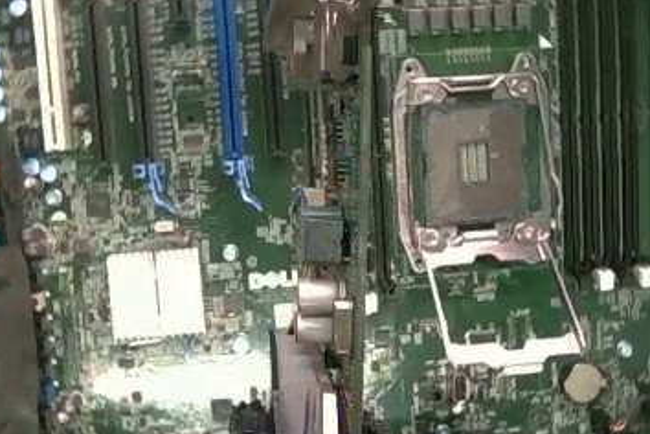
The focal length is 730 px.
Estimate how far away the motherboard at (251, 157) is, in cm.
35.1
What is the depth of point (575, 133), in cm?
35.0
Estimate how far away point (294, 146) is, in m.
0.35
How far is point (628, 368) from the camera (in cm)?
36.6
